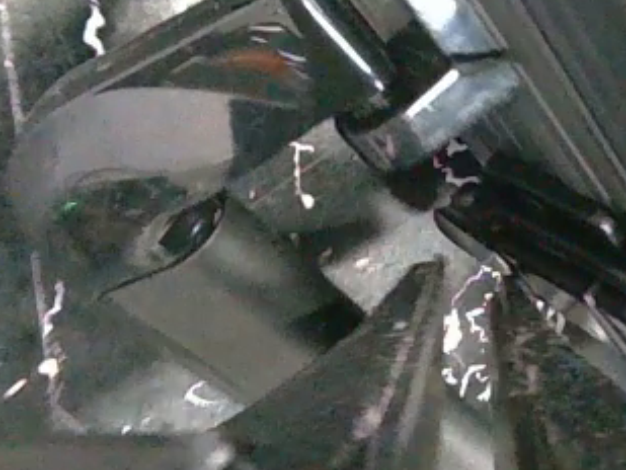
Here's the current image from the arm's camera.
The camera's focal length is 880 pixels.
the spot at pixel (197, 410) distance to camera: 16.0 centimetres
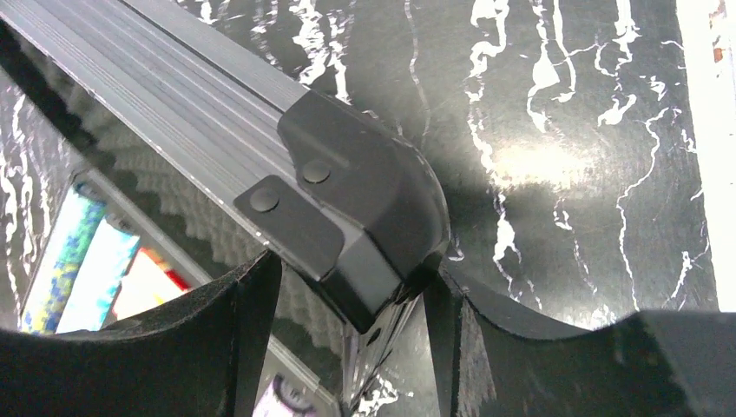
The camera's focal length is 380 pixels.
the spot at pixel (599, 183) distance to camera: 23.2 centimetres
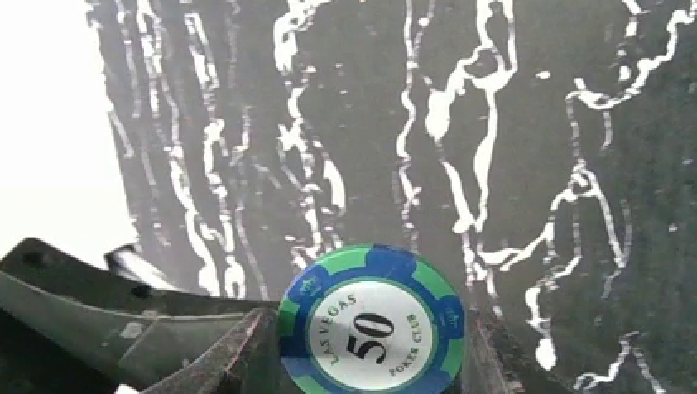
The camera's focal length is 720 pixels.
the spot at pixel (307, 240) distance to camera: 41.1 centimetres
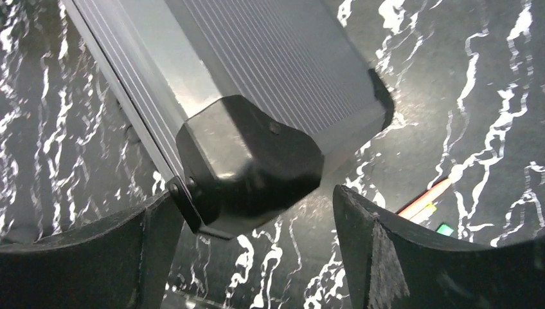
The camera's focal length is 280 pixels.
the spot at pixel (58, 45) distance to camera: 43.9 centimetres
